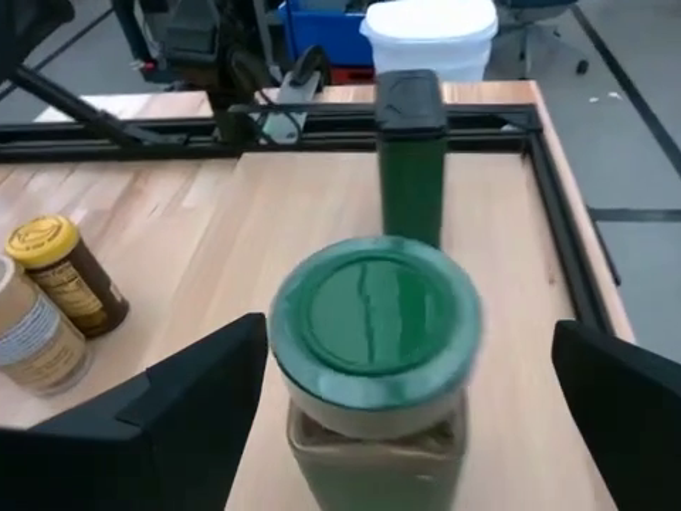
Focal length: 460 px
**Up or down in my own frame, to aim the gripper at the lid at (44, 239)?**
down

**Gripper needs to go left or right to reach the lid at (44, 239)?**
left

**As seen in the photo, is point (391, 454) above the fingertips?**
no

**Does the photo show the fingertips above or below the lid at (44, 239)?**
below

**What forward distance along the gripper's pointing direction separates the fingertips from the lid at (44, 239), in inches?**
9.0

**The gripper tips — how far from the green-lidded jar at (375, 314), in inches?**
0.8

